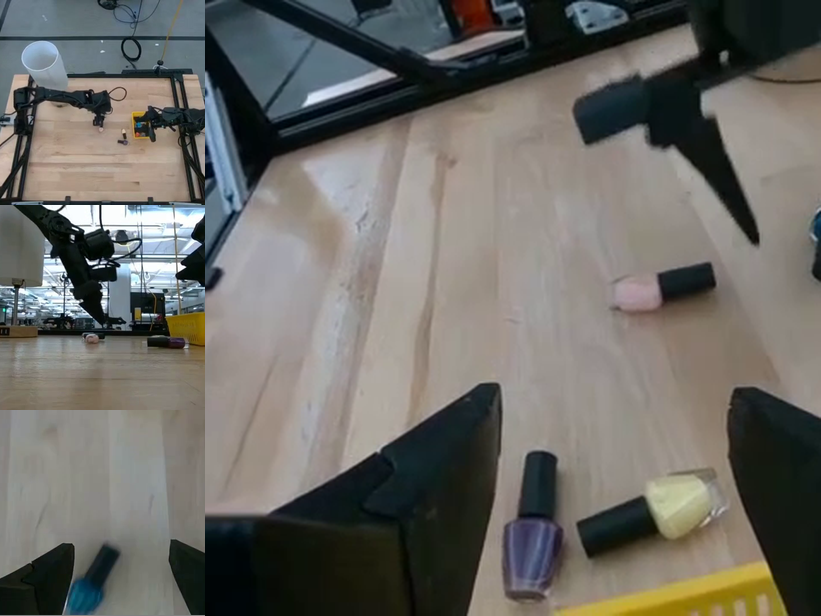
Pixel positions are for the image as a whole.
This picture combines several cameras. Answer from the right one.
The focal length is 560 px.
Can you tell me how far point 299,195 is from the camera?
1.886ft

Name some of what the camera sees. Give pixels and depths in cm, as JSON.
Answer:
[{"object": "purple bottle", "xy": [532, 538], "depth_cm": 22.7}, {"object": "pink bottle", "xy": [659, 286], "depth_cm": 30.8}, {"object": "yellow bottle", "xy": [652, 510], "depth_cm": 21.8}]

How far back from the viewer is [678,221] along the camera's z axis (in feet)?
1.17

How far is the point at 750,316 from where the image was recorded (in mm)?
286

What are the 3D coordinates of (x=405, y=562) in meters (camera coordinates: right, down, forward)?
(-0.011, 0.027, 0.060)

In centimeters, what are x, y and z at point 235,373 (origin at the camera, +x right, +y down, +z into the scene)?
(-19.2, 4.6, 39.8)

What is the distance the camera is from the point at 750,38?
20.8 centimetres

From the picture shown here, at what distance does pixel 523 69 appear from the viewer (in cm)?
61.2

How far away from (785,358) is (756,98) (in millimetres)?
268

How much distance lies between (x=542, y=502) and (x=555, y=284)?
6.02 inches

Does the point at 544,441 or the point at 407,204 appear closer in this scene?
the point at 544,441

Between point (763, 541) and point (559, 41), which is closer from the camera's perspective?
point (763, 541)

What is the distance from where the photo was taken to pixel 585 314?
0.33 metres

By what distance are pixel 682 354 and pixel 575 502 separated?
95 millimetres

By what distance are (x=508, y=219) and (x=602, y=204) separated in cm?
7.3

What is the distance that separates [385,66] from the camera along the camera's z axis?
2.015 feet

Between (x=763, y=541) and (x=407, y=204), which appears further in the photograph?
(x=407, y=204)

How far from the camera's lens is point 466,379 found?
0.32 meters
